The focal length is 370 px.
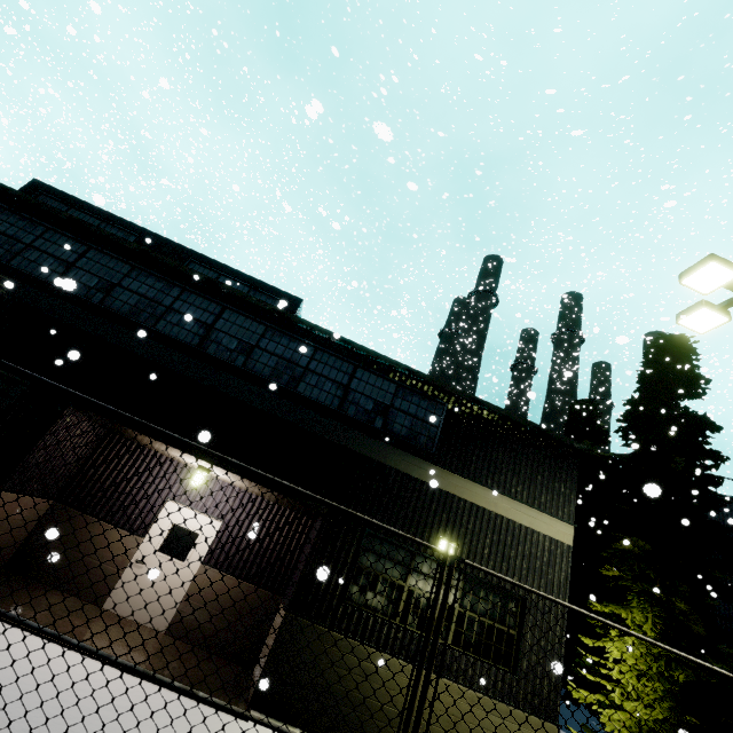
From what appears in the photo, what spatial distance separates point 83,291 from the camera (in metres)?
9.23

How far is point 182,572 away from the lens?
28.9ft

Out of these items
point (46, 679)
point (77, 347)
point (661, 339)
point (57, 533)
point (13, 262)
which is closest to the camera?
point (57, 533)

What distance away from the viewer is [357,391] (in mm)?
9734

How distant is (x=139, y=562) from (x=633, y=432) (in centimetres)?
2227

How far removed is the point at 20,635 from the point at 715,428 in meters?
24.7

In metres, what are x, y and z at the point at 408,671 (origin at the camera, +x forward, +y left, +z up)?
(7.25, -0.83, -6.04)

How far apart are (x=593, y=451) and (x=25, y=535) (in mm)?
23673

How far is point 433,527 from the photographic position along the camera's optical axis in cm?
853

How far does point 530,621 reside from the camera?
813 centimetres

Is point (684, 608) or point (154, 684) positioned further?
point (684, 608)

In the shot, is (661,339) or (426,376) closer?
(426,376)

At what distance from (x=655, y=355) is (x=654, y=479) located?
1062cm

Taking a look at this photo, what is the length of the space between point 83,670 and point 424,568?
20.4 ft

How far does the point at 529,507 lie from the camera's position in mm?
9250

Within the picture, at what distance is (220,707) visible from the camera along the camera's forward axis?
2.69 meters

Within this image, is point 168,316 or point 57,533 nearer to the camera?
point 57,533

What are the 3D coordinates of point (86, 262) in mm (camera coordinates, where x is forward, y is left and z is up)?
(9586, 7324, 2711)

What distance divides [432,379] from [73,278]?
9.63 m

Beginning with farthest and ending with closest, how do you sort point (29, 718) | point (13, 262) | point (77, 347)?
point (13, 262)
point (77, 347)
point (29, 718)

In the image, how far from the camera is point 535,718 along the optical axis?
24.2ft

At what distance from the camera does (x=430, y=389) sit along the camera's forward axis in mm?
10062

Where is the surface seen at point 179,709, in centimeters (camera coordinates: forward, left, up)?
(559, 285, -523)
